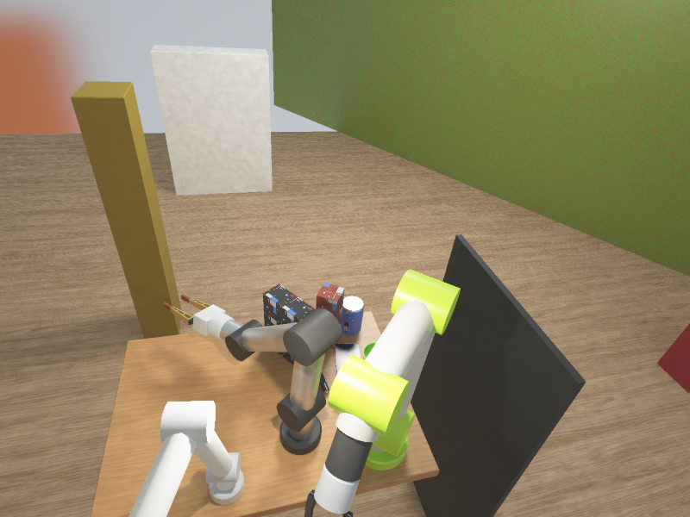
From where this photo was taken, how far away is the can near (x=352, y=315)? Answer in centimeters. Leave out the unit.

127.3

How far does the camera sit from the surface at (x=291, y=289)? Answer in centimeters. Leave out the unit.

289.5

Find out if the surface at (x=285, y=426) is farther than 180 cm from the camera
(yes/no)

No.

